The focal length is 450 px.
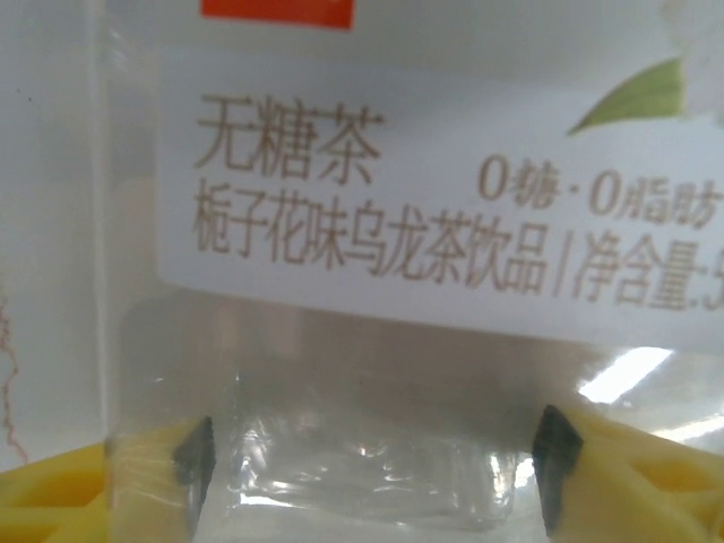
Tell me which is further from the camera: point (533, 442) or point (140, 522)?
point (533, 442)

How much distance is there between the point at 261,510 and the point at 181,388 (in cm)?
3.6

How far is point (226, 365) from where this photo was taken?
0.324ft

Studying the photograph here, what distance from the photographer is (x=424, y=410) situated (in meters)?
0.100

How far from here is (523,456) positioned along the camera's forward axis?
3.95 inches

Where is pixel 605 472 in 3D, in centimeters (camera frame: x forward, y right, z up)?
(6.6, 3.7, -3.0)

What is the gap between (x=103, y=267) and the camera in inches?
3.65

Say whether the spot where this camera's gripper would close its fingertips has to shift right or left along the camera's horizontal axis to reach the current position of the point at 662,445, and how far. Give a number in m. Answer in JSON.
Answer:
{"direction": "right", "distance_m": 0.048}

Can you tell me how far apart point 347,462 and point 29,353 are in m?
0.075

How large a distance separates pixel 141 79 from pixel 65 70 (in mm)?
15

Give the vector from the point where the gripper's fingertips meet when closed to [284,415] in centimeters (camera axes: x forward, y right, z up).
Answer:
(0.7, -1.9, 0.2)

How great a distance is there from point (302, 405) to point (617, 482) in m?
0.062

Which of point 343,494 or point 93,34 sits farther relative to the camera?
point 343,494

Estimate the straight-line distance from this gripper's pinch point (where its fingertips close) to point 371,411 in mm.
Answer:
7

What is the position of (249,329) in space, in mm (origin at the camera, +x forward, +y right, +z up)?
(97, -25, -13)

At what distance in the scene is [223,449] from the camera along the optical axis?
0.337 feet

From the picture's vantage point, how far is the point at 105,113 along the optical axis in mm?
84

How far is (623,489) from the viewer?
0.062 meters

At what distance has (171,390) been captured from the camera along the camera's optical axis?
10.0 centimetres

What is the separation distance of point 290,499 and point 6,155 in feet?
0.313

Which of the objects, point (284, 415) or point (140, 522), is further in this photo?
point (284, 415)

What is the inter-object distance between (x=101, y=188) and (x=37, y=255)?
2.1 centimetres

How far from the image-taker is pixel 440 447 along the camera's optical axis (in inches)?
3.98

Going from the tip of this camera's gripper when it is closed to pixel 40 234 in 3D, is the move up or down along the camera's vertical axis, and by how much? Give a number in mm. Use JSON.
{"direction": "up", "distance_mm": 42}

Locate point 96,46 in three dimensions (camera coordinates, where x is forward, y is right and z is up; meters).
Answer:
(0.082, -0.049, 0.042)
